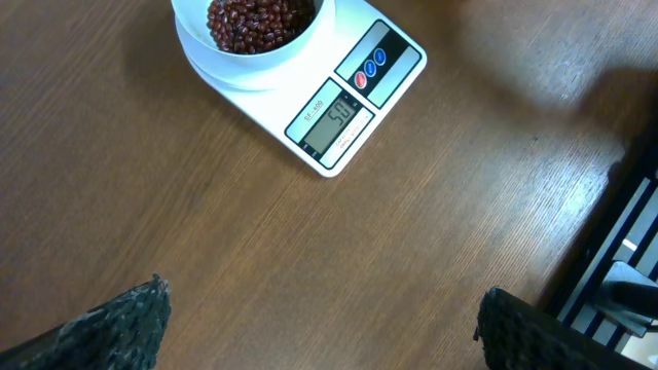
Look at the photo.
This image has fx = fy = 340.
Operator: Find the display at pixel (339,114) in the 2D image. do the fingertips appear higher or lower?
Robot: lower
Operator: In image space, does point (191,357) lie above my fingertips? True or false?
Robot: false
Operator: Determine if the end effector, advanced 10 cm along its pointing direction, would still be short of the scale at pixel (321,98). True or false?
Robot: true
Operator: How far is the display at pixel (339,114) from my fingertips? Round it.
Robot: approximately 0.23 m
